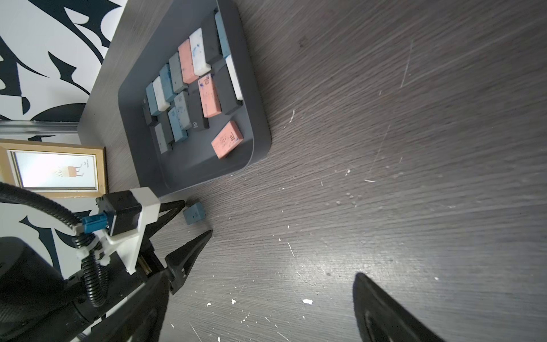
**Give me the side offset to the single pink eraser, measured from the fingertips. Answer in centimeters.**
4.9 cm to the left

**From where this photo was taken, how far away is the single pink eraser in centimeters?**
23.7 cm

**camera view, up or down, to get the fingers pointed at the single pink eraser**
up

